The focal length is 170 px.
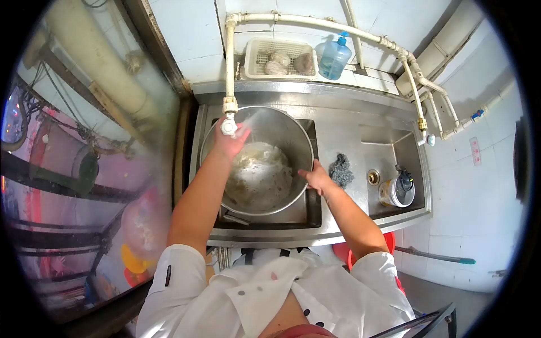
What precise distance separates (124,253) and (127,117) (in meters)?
1.244

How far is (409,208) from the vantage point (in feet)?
3.004

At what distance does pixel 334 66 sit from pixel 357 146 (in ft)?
1.367

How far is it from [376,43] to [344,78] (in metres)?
0.296

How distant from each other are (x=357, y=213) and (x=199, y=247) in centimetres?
39.3

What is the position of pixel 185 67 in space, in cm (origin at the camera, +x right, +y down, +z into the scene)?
(-33.0, -38.9, 58.7)

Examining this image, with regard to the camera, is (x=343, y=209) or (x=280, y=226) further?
(x=280, y=226)

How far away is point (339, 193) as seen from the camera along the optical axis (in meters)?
0.445

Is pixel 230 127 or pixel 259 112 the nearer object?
pixel 230 127

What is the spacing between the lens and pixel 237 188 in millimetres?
942

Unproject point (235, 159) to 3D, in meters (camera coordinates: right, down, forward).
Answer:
(-0.160, -0.011, 0.956)

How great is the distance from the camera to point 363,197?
72.1 cm

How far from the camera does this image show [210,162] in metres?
0.423

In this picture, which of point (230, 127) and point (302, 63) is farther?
point (302, 63)

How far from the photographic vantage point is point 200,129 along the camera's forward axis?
0.770m

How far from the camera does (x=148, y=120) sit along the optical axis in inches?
22.15

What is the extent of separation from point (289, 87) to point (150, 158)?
0.718 meters

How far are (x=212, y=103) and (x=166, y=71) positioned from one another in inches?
12.09

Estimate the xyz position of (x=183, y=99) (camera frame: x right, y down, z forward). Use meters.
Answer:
(-0.398, -0.300, 0.743)

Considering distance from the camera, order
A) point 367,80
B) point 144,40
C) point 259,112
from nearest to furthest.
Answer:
point 144,40
point 259,112
point 367,80

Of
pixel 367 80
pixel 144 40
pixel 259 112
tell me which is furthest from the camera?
pixel 367 80

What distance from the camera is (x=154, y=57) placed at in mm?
447

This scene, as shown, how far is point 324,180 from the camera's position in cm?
49.5
